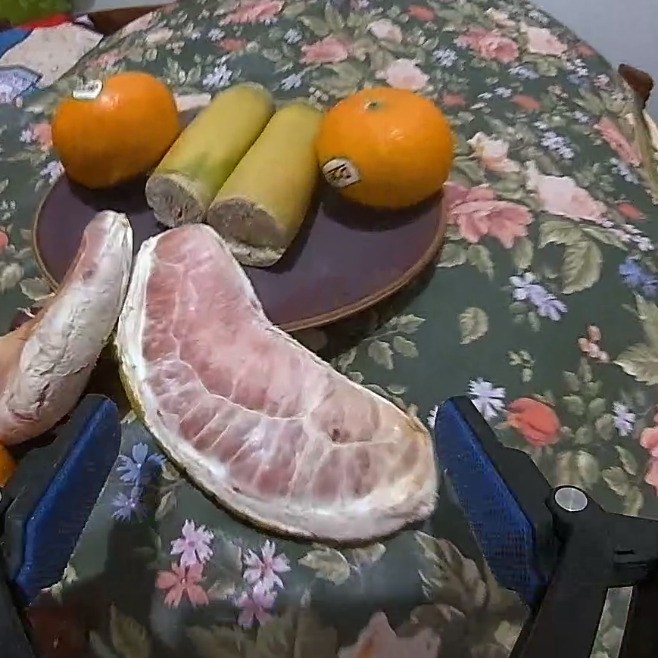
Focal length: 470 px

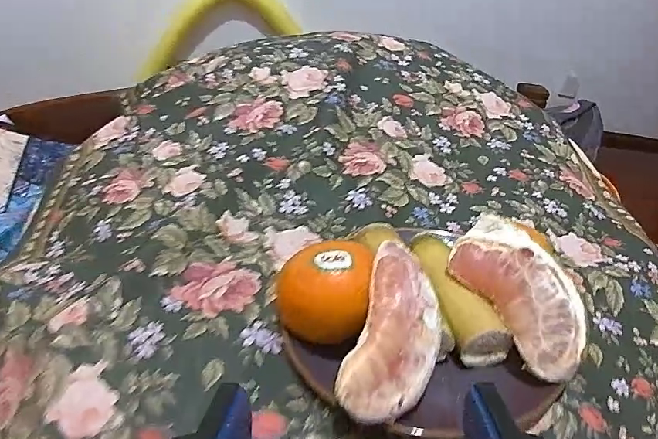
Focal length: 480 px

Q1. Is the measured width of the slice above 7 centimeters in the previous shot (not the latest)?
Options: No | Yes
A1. No

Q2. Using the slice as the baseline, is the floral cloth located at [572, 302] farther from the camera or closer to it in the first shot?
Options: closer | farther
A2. farther

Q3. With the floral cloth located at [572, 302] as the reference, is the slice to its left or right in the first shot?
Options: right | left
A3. left

